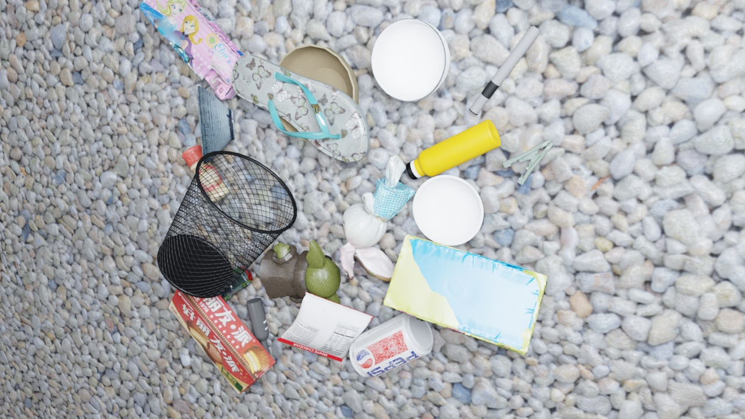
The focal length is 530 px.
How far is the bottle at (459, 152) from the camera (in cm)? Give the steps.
Edge pixels: (408, 174), (498, 131)
True size ≈ 14.9 cm
Apparent size = √((498 - 408)² + (174 - 131)²) = 100 px
Depth = focal length · true size / apparent size = 530 · 14.9 / 100 = 79.0 cm
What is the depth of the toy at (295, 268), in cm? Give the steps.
Edge pixels: (259, 273), (340, 273)
True size ≈ 14.5 cm
Apparent size = 340 - 259 = 81 px
Depth = focal length · true size / apparent size = 530 · 14.5 / 81 = 94.9 cm
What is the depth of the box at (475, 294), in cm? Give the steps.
Edge pixels: (394, 268), (537, 316)
True size ≈ 22.8 cm
Apparent size = √((537 - 394)² + (316 - 268)²) = 151 px
Depth = focal length · true size / apparent size = 530 · 22.8 / 151 = 80.0 cm
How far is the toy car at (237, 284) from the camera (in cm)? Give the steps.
Edge pixels: (250, 272), (224, 300)
True size ≈ 7.6 cm
Apparent size = √((250 - 224)² + (300 - 272)²) = 38 px
Depth = focal length · true size / apparent size = 530 · 7.6 / 38 = 106.0 cm
